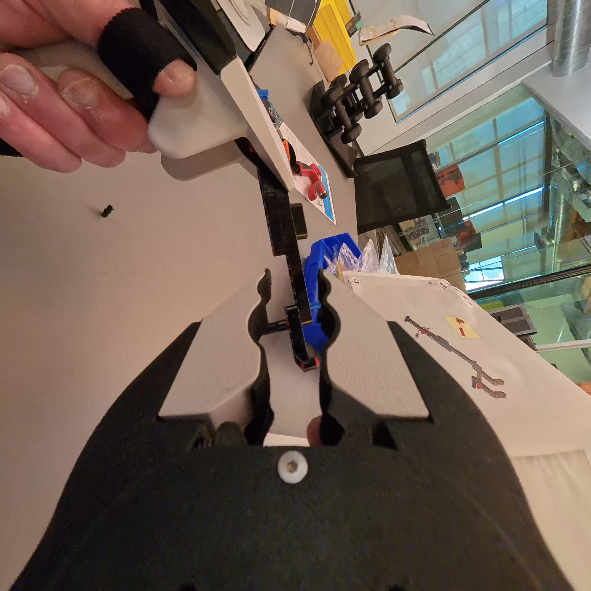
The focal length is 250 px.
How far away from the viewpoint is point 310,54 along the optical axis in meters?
1.128

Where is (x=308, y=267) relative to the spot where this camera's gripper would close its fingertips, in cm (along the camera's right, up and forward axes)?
(2.4, 3.9, 32.1)

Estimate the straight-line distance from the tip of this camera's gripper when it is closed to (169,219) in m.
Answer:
0.220

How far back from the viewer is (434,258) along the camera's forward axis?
3.222 meters

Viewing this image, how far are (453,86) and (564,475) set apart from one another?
5608 millimetres

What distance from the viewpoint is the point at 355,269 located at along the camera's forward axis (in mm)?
453

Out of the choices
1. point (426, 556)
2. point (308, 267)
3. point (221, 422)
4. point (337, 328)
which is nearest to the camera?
point (426, 556)

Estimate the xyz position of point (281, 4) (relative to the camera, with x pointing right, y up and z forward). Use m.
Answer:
(-0.032, 0.645, 0.550)

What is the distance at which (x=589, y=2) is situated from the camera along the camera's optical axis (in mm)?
2649

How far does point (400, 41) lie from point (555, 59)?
1985 millimetres

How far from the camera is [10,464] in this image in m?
0.154

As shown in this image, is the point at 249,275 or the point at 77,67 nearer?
the point at 77,67

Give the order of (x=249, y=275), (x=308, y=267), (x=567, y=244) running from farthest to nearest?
1. (x=567, y=244)
2. (x=308, y=267)
3. (x=249, y=275)

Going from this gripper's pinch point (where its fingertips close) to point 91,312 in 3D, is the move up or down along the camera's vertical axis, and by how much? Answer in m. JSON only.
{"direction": "down", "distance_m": 0.029}

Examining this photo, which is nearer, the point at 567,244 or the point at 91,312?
the point at 91,312

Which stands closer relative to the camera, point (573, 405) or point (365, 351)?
point (365, 351)

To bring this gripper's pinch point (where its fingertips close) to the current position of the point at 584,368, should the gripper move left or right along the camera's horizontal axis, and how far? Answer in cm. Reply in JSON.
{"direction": "right", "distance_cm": 416.8}

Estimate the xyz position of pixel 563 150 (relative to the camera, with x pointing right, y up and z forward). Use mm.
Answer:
(4082, 2213, 3782)

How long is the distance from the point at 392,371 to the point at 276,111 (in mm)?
795

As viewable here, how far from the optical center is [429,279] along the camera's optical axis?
419 millimetres

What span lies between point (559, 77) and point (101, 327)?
5605mm

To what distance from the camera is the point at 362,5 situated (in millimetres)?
3358

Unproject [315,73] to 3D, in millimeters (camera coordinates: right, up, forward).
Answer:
(88, 997, 1112)

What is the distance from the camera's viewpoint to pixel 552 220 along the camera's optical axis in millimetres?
4714

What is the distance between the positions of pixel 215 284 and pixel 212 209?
115mm

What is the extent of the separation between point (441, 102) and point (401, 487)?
5.769 meters

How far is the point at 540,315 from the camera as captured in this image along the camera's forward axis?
402.6cm
